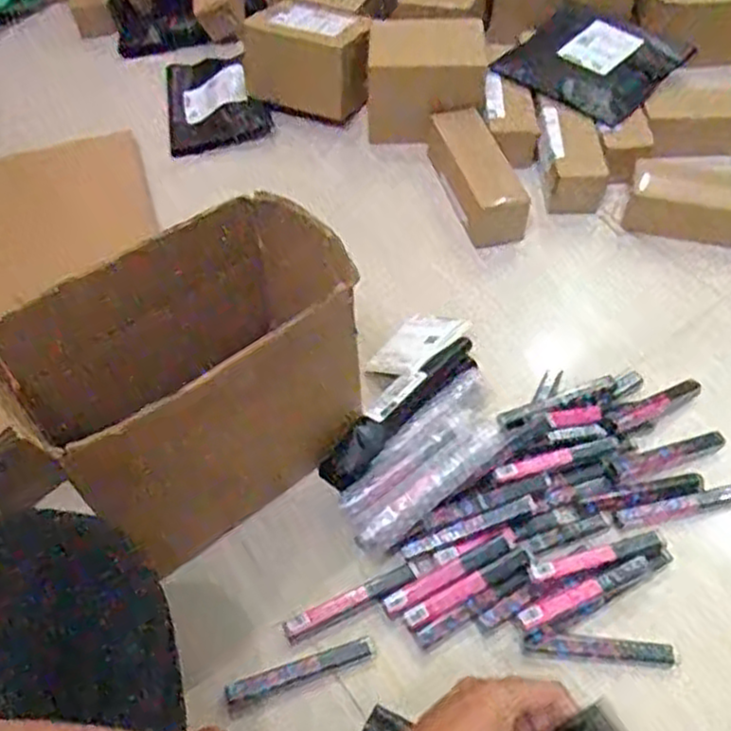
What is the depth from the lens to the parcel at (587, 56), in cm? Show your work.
Edge pixels: (491, 69), (696, 48)
Actual size across the line of sight ≈ 27.7 cm
Apparent size = √((696 − 491)² + (69 − 48)²) = 206 px
Focal length ≈ 760 px
Distance = focal length × actual size / apparent size = 760 × 27.7 / 206 = 102.2 cm
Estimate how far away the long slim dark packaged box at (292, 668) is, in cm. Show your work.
Edge pixels: (225, 697), (373, 644)
Actual size across the line of sight ≈ 13.0 cm
Apparent size = √((373 − 225)² + (697 − 644)²) = 157 px
Distance = focal length × actual size / apparent size = 760 × 13.0 / 157 = 62.9 cm
